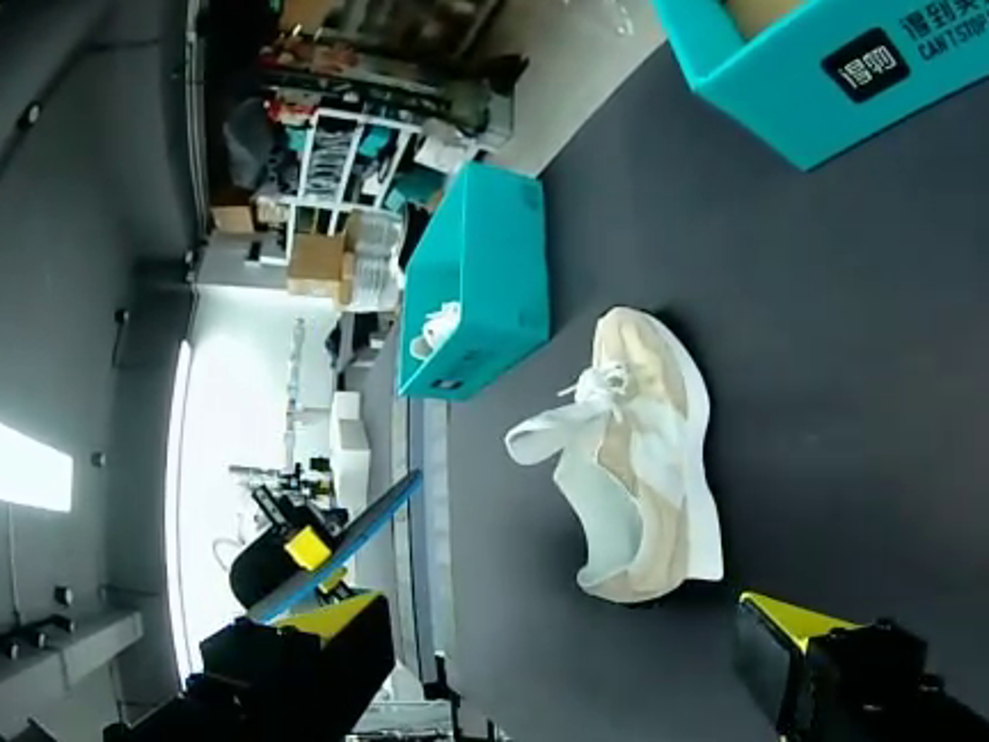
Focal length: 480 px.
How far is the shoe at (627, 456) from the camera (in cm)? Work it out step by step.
True size ≈ 20.6 cm
Edges: (583, 372), (693, 578)
Size in pixels = √((693 − 583)² + (578 − 372)²) = 234 px
Depth = focal length × true size ÷ size in pixels = 480 × 20.6 ÷ 234 = 42.3 cm
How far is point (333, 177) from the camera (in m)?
3.240
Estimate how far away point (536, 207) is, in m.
0.722
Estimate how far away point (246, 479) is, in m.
1.529
